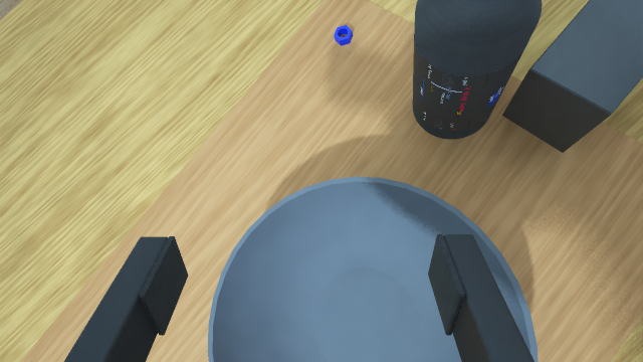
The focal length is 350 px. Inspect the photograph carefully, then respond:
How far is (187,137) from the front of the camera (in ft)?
0.98

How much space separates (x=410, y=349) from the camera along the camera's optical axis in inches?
8.42

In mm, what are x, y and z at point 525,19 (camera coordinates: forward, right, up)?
(145, 85, 67)

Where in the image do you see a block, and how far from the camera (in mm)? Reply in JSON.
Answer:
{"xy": [582, 73], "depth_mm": 178}

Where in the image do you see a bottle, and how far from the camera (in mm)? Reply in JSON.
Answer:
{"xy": [466, 59], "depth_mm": 155}

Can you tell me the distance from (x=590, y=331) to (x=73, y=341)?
355 mm

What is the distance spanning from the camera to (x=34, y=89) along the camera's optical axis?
1.175ft

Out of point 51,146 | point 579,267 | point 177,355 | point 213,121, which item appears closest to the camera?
point 579,267

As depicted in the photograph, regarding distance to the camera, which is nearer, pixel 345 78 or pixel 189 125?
pixel 345 78

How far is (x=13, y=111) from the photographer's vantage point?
0.36 meters

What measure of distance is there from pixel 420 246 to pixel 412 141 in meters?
0.08

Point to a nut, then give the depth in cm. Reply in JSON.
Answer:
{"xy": [341, 32], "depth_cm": 28.4}

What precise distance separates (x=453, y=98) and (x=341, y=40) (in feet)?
0.41

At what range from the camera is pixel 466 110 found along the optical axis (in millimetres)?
200

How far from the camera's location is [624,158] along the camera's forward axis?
0.22 metres

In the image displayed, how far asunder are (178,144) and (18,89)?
212mm

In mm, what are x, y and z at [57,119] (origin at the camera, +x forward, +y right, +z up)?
(340, -256, 60)

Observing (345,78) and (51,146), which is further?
(51,146)

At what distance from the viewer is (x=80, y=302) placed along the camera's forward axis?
0.28m

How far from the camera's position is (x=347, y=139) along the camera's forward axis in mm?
262

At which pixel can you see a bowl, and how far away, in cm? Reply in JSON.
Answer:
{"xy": [347, 279], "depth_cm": 23.3}
